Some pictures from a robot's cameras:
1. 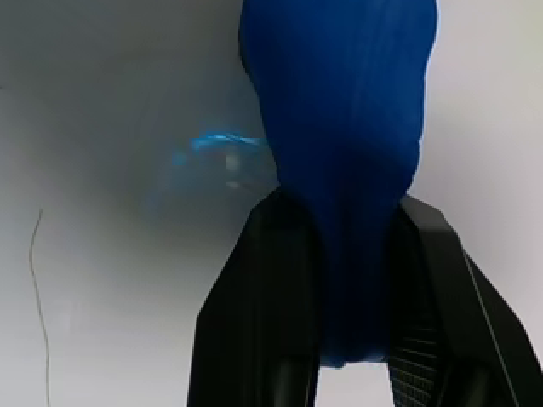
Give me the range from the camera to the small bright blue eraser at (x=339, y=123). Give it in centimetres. 11.8
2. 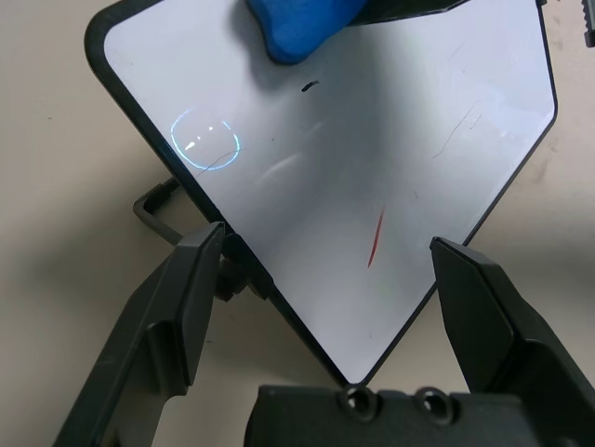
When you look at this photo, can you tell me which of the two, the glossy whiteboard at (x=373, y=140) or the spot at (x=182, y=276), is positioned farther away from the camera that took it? glossy whiteboard at (x=373, y=140)
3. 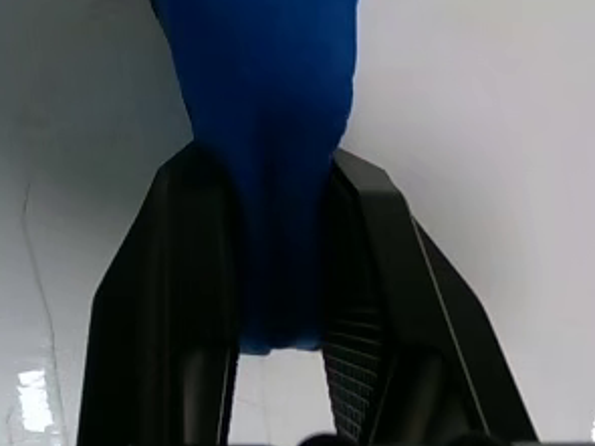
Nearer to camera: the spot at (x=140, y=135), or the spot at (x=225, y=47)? spot at (x=225, y=47)
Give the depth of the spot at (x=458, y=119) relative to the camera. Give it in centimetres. 15.7
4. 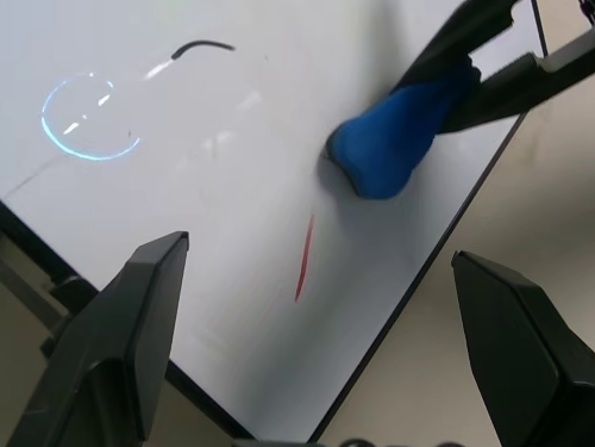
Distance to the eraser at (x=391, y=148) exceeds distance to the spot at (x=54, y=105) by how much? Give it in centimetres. 8.0
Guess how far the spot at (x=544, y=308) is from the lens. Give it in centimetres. 9.3
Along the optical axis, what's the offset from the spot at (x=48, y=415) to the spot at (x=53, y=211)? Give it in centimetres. 5.5
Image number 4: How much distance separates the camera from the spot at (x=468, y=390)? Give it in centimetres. 20.5
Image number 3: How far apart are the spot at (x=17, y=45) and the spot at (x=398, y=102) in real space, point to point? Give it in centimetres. 7.4
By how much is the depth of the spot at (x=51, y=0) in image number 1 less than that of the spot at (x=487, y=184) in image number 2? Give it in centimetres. 11.0
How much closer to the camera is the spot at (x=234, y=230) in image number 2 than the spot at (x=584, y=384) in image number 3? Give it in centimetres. 3.5
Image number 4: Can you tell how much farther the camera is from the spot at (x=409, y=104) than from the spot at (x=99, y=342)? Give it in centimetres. 12.6
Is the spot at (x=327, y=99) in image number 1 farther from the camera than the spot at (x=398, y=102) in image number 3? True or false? false
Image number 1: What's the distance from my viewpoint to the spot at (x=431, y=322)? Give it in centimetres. 8.9
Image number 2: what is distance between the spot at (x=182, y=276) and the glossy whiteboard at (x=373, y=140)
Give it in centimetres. 12.4
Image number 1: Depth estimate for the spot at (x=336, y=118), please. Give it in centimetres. 11.8
